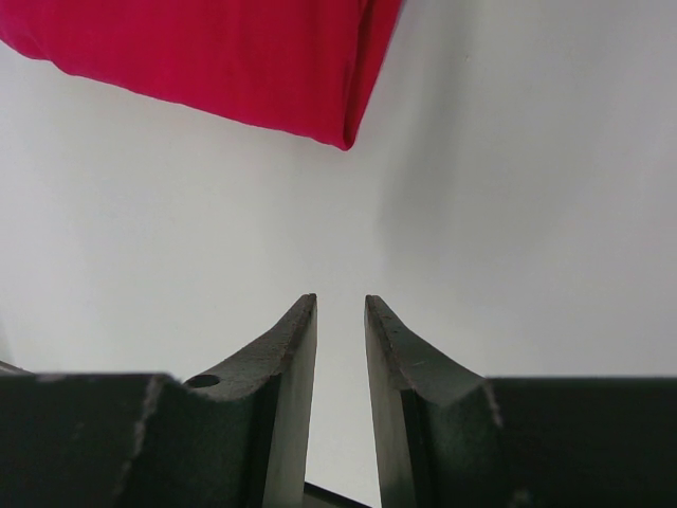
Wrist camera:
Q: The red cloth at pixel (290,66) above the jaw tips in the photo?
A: Yes.
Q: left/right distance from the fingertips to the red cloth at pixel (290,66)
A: 2.0 cm to the left or so.
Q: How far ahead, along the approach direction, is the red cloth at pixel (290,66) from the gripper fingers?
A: The red cloth at pixel (290,66): 8.3 cm.
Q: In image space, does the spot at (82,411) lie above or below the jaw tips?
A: In the photo, the spot at (82,411) is below the jaw tips.
